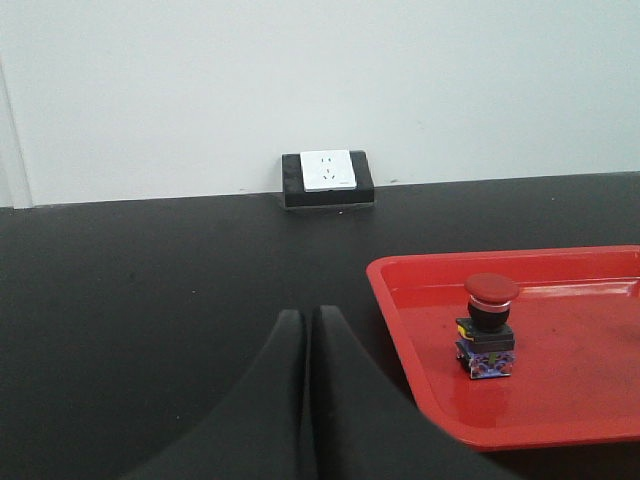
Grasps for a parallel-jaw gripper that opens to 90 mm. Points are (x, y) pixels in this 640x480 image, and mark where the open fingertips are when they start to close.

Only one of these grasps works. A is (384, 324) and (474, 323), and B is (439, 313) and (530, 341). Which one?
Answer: B

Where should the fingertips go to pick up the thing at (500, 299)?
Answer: [[444, 321], [534, 319]]

